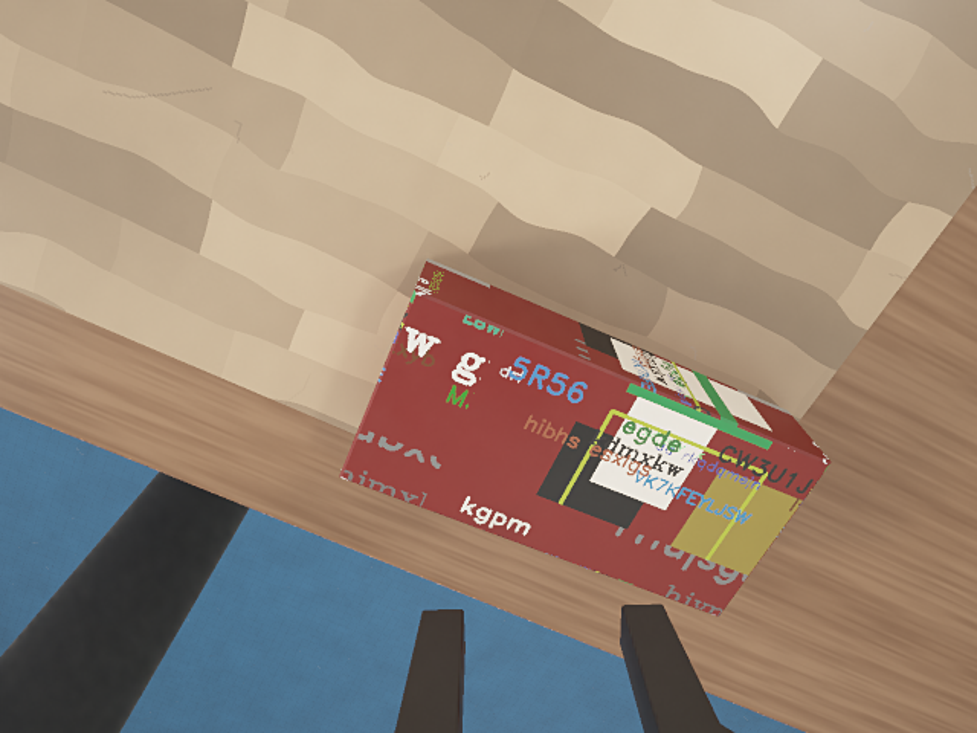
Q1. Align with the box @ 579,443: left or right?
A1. right

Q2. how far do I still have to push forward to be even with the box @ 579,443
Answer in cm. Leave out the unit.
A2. 5.5

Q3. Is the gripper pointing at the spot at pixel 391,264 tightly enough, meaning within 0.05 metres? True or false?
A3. false

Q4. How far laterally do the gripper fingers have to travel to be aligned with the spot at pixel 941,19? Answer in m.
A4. 0.109 right

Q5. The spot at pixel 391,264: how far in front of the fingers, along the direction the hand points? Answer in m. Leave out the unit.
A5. 0.087

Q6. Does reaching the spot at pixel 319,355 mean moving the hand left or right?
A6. left

